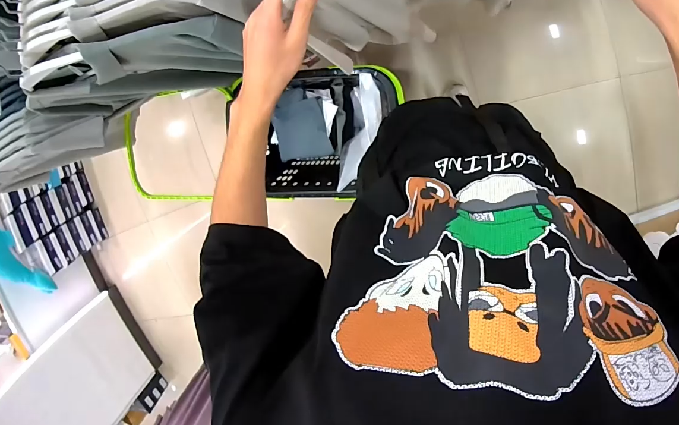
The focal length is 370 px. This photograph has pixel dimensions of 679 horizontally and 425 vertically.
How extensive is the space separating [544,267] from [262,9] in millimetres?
347

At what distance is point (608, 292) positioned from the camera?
218 millimetres

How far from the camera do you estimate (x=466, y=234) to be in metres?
0.281

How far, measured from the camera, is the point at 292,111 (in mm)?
1149

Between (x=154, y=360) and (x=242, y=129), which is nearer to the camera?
(x=242, y=129)

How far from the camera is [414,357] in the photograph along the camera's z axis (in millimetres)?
215

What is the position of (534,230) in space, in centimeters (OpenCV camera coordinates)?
(15.3, 1.6, 26.0)

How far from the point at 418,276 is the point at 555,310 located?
118 millimetres

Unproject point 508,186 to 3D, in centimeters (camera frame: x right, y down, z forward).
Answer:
(15.9, -2.5, 31.9)

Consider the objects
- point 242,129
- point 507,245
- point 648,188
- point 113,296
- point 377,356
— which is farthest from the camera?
point 113,296

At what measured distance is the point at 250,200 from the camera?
0.398m

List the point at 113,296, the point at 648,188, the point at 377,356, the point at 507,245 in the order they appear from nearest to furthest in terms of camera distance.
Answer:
the point at 377,356
the point at 507,245
the point at 648,188
the point at 113,296

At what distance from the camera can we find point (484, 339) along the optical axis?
19.3 cm

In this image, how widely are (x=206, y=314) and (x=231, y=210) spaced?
0.373 ft

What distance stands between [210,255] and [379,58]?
1076mm

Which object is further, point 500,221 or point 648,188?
point 648,188

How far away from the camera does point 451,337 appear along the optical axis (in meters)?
0.212

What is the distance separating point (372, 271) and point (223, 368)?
0.165m

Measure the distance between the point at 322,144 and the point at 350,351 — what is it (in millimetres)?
973

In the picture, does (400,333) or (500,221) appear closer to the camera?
(400,333)

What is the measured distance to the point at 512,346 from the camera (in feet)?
0.614

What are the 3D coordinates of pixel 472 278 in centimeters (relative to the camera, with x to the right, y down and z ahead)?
(8.9, 4.6, 23.5)

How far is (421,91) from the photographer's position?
4.162ft
